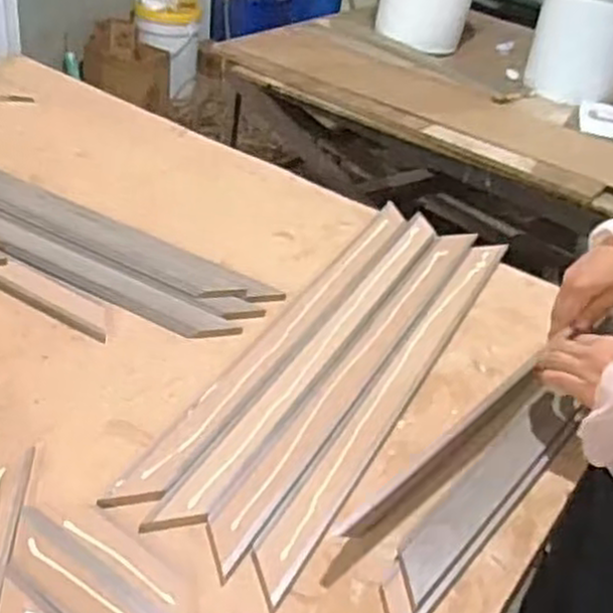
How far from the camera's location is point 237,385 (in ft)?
2.649

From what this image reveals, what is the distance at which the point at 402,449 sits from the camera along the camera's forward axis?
0.770m

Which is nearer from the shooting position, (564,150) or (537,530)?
(537,530)

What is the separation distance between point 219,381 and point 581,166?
139.2cm

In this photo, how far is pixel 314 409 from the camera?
2.590 ft

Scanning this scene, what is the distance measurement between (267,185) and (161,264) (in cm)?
26.4

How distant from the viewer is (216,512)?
2.199 ft

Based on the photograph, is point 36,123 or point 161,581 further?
point 36,123

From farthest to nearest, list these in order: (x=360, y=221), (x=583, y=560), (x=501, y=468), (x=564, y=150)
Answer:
(x=564, y=150) → (x=360, y=221) → (x=583, y=560) → (x=501, y=468)

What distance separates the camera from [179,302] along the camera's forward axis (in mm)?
909

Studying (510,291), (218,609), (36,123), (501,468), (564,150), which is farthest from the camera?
(564,150)

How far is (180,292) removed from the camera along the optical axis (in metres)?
0.924

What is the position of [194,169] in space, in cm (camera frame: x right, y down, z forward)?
(-16.8, -20.3, 117.2)

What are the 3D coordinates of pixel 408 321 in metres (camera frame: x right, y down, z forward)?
(0.119, 0.019, 0.931)

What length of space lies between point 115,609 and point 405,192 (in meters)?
2.390

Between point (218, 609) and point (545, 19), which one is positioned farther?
point (545, 19)

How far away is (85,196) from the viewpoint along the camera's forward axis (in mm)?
1097

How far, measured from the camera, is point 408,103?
1985 mm

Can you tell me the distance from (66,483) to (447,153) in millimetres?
1405

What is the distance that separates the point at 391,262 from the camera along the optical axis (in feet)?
3.411

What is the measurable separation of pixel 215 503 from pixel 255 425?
0.107 m

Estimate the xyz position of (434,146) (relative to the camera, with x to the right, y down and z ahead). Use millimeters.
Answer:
(297, -373, 1888)

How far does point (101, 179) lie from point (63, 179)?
5.3cm
